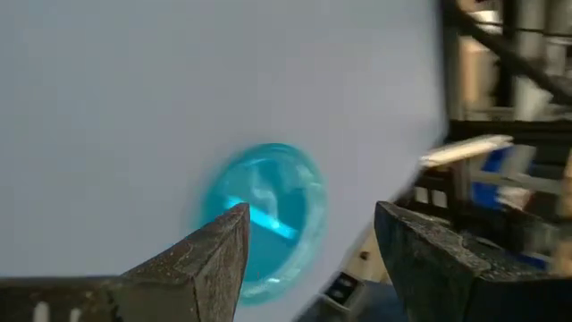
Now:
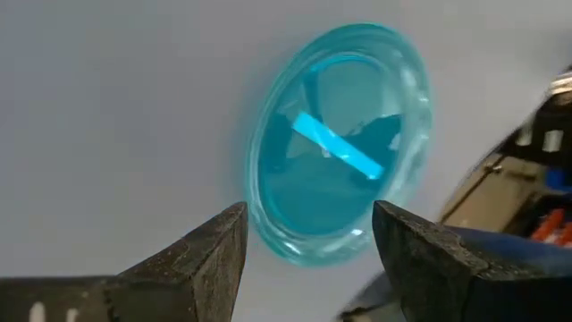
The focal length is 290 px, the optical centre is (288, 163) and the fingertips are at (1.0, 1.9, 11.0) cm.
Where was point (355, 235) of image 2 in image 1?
[274, 282]
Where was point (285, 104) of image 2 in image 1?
[220, 188]
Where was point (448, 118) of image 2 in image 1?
[340, 194]
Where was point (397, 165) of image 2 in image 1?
[305, 228]
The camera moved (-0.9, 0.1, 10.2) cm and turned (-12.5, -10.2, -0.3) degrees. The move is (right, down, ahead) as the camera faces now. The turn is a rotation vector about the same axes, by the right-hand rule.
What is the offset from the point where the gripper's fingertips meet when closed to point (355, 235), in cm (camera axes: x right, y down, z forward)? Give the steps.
In image 1: (274, 282)
Lens distortion: small
Corrected for the turn = (274, 282) rotated by (12.5, 10.2, 0.3) degrees = (325, 214)
Shift in x = 325 - 355 = -30 px
Pixels from centre = 325 - 288 = 37 px
Depth = (focal length * move right - pixels from centre * move ahead) / shift = (290 * (-0.9) - 37 * 10.2) / (-30) = (-261 - 377.4) / (-30) = -638.4 / (-30) = 21.3 cm
Right of the camera = (x - centre x) * depth / focal length = (355 - 288) * 21.3 / 290 = 4.9 cm
Down from the camera = (y - centre y) * depth / focal length = (235 - 163) * 21.3 / 290 = 5.3 cm
From the fingertips = (right, down, depth) - fingertips = (4.9, 5.3, 21.3) - (1.0, 1.9, 11.0) = (3.9, 3.4, 10.3) cm
Between the fingers? no
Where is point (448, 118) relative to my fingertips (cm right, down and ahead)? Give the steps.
In image 1: (340, 194)
Lens distortion: small
Corrected for the turn = (340, 194) rotated by (12.5, 10.2, 0.3) degrees = (396, 131)
Shift in x = 396 - 448 = -52 px
Pixels from centre = 396 - 288 = 108 px
Depth = (focal length * move right - pixels from centre * move ahead) / shift = (290 * (-0.9) - 108 * 10.2) / (-52) = (-261 - 1101.6) / (-52) = -1362.6 / (-52) = 26.2 cm
Right of the camera = (x - centre x) * depth / focal length = (448 - 288) * 26.2 / 290 = 14.5 cm
Down from the camera = (y - centre y) * depth / focal length = (118 - 163) * 26.2 / 290 = -4.1 cm
From the fingertips = (right, down, depth) - fingertips = (14.5, -4.1, 26.2) - (1.0, 1.9, 11.0) = (13.5, -6.0, 15.2) cm
Between the fingers? no
